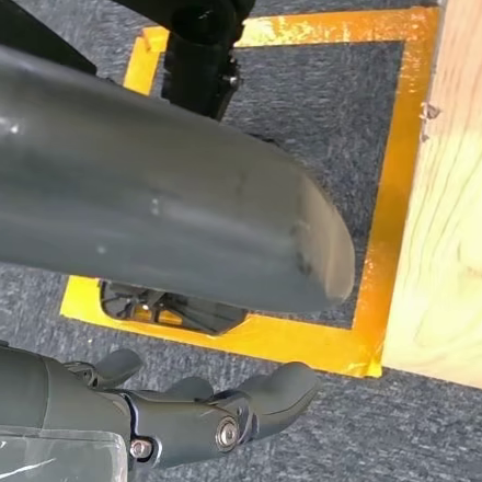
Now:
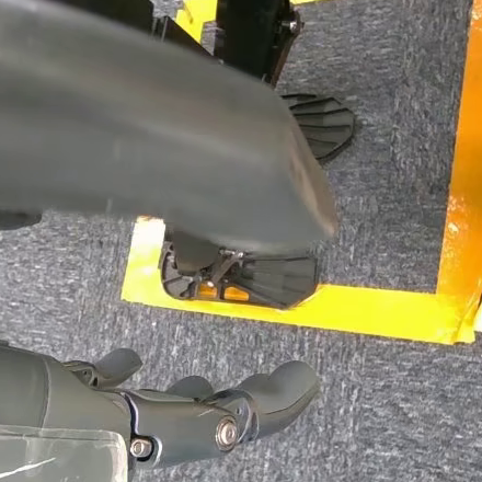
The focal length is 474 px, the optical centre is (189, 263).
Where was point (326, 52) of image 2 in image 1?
[271, 95]
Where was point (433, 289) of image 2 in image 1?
[349, 326]
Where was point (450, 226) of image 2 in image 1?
[368, 268]
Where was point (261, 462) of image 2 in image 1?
[182, 481]
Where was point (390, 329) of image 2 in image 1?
[309, 360]
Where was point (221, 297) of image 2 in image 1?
[156, 320]
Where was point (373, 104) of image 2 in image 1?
[308, 149]
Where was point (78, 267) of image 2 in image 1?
[19, 280]
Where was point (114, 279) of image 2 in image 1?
[54, 294]
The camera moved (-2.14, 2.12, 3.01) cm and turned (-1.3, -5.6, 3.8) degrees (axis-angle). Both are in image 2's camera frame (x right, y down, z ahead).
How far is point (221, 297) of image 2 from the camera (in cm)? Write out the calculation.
Same point in image 1: (156, 320)
Lens distortion: small
With the camera's turn undone = (156, 320) rotated by (1.3, 5.6, -3.8) degrees = (206, 310)
Shift in x = 206 - 221 = -15 px
Pixels from centre = 206 - 189 = 17 px
Depth = (focal length * move right - pixels from centre * move ahead) / shift = (474 * (-2.14) - 17 * 3.01) / (-15) = (-1014.36 - 51.17) / (-15) = -1065.53 / (-15) = 71.0 cm
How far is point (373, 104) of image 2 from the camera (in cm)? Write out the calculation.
Same point in image 1: (308, 149)
Lens distortion: small
With the camera's turn undone = (308, 149) rotated by (1.3, 5.6, -3.8) degrees = (351, 125)
Shift in x = 351 - 373 = -22 px
Pixels from centre = 351 - 189 = 162 px
Depth = (focal length * move right - pixels from centre * move ahead) / shift = (474 * (-2.14) - 162 * 3.01) / (-22) = (-1014.36 - 487.62) / (-22) = -1501.98 / (-22) = 68.3 cm
